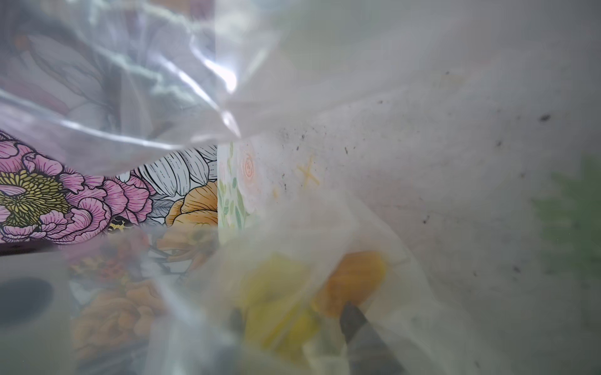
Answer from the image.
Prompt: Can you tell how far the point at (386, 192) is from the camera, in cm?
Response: 11.5 centimeters

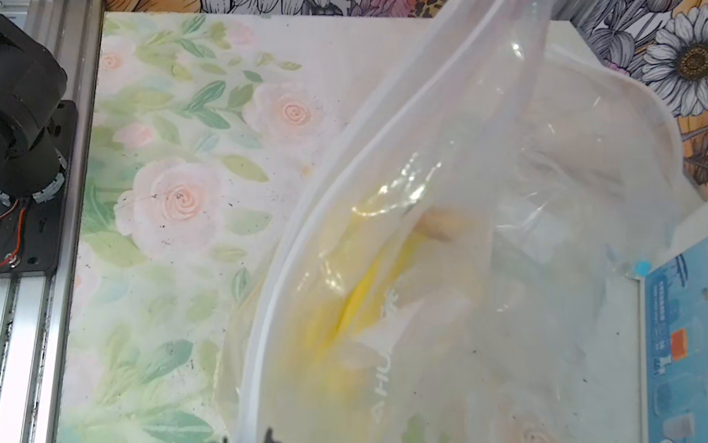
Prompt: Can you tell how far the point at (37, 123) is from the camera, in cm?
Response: 27.4 centimeters

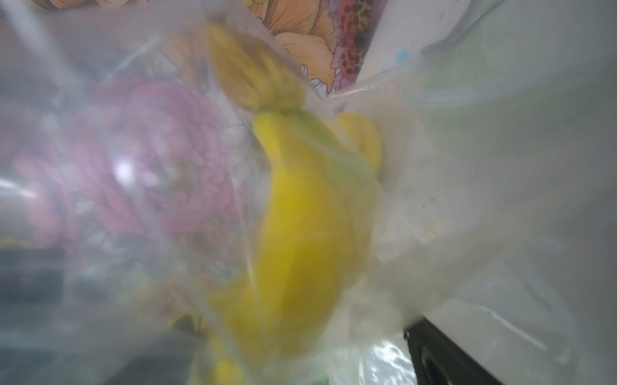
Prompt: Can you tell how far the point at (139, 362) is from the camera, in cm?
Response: 7.3 centimeters

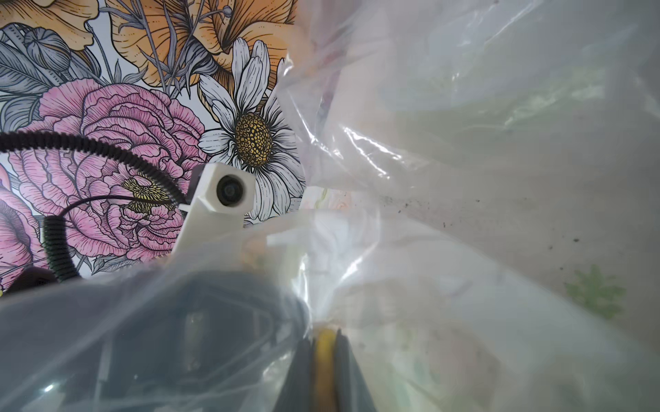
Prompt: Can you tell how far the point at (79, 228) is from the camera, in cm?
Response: 44.7 centimeters

